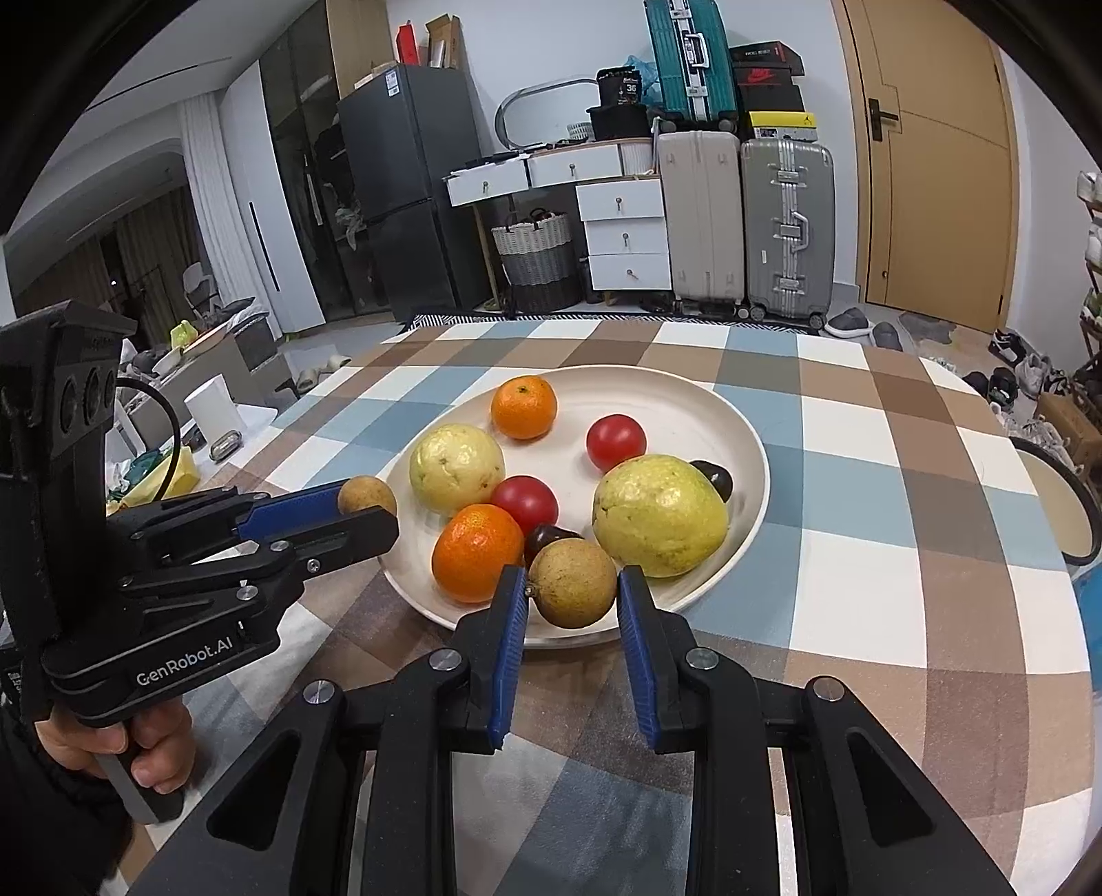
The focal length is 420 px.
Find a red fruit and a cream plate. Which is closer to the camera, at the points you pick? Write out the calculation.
Red fruit: at (614, 440), depth ≈ 21.4 cm
Cream plate: at (687, 421), depth ≈ 24.5 cm
Compare the depths: 21.4 < 24.5
Closer to the camera: red fruit
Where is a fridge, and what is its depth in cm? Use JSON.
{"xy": [411, 203], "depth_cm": 185.1}
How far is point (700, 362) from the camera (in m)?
0.323
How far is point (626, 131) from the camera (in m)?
1.346
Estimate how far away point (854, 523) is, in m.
0.178
